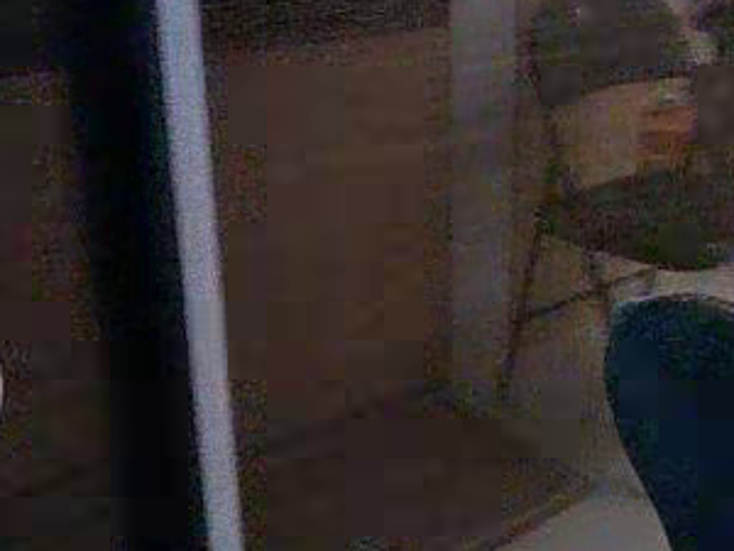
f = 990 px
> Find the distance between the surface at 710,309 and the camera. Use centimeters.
around 8.8 cm
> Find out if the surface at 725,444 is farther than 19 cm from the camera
no
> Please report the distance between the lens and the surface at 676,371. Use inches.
around 3.5 in
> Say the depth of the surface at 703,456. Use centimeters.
around 8.7 cm
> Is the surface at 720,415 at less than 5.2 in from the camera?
yes
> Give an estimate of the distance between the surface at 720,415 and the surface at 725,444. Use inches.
around 0.1 in
